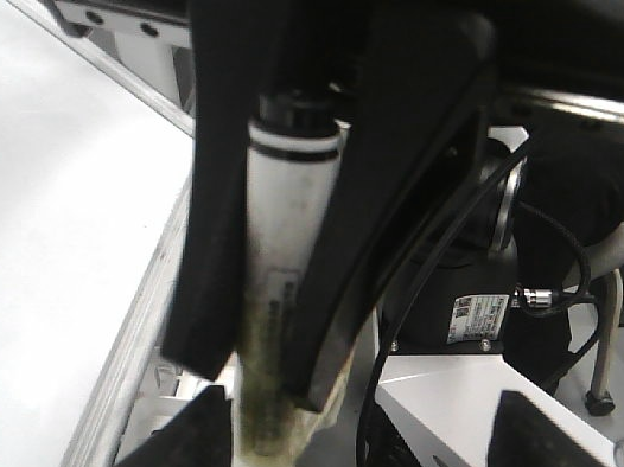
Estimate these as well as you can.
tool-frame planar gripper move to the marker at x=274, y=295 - 1.7 cm left, then 2.5 cm up
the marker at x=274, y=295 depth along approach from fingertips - 0.9 cm
